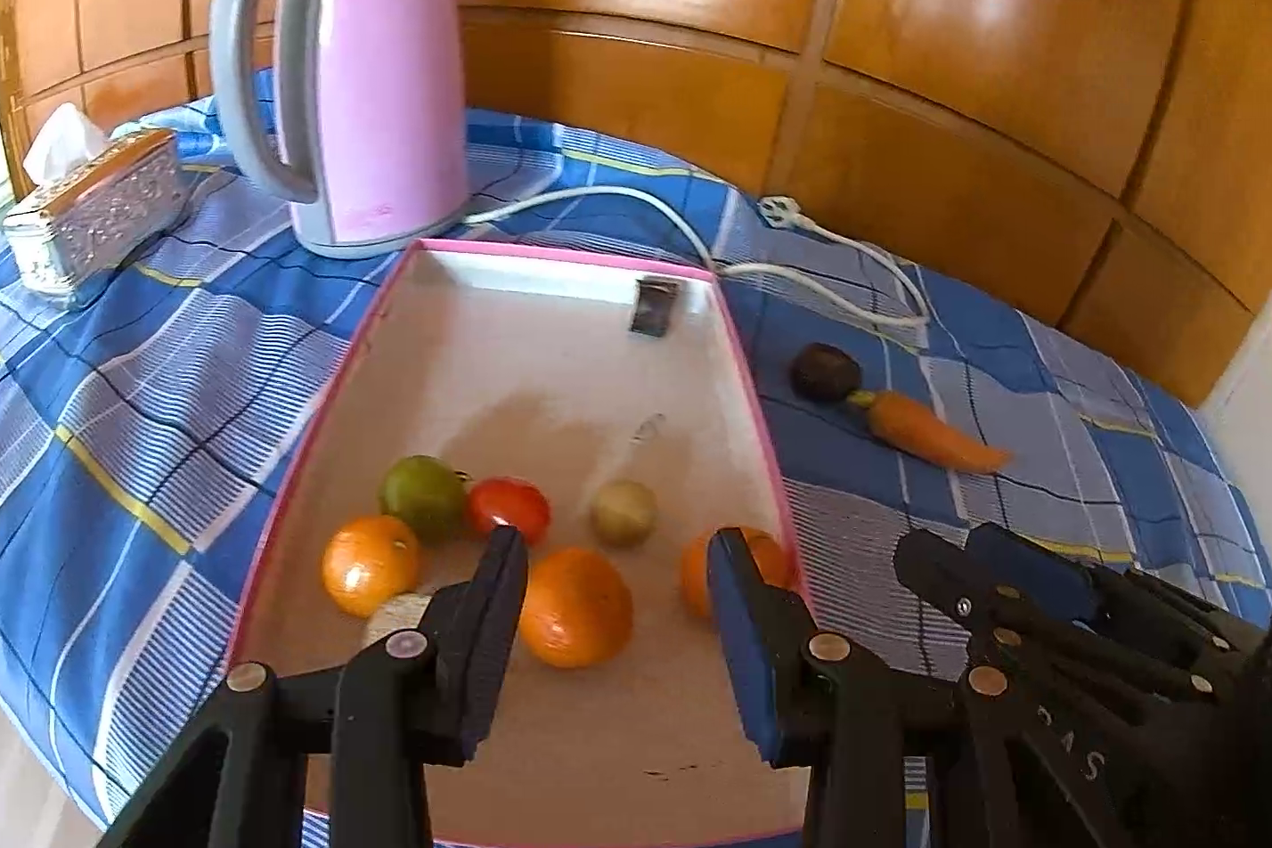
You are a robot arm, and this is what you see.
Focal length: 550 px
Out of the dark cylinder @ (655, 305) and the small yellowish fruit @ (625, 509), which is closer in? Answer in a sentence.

Comparing how far the dark cylinder @ (655, 305) and the small yellowish fruit @ (625, 509) are from the camera, the nearer is the small yellowish fruit.

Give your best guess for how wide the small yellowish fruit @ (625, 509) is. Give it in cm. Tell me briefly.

The small yellowish fruit @ (625, 509) has a width of 2.6 cm.

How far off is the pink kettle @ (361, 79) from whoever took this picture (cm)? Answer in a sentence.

Looking through the camera, the pink kettle @ (361, 79) is about 26.7 cm away.

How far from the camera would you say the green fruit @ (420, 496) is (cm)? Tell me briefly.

The green fruit @ (420, 496) is at a depth of 18.4 cm.

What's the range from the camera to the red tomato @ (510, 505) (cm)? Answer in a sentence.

The camera sees the red tomato @ (510, 505) at a depth of 19.5 cm.

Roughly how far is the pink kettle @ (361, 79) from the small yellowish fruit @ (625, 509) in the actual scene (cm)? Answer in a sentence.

The real-world distance between the pink kettle @ (361, 79) and the small yellowish fruit @ (625, 509) is approximately 29.2 cm.

